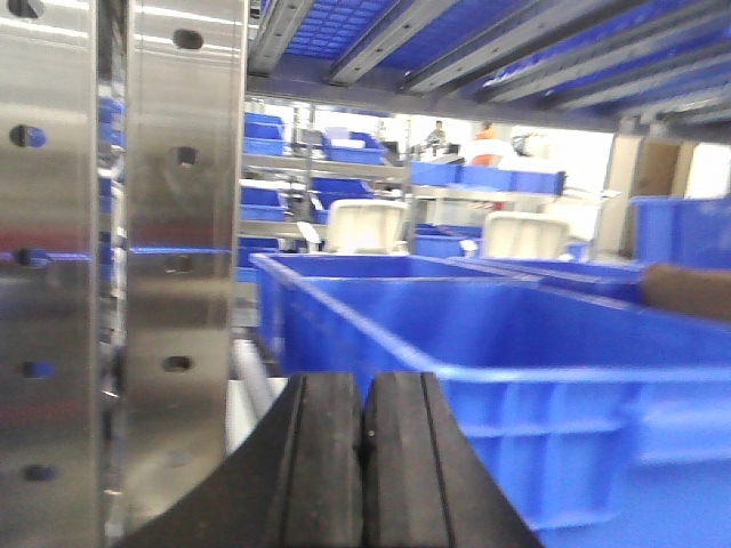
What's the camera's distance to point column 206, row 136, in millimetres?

Approximately 251 mm.

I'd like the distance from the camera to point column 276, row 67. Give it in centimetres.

Approximately 95.7 cm.

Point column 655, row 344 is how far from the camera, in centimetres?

Approximately 51.7 cm.

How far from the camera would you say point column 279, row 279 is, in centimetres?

Approximately 71.0 cm.

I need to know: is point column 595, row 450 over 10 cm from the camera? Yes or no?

Yes.

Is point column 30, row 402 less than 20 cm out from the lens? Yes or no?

No.

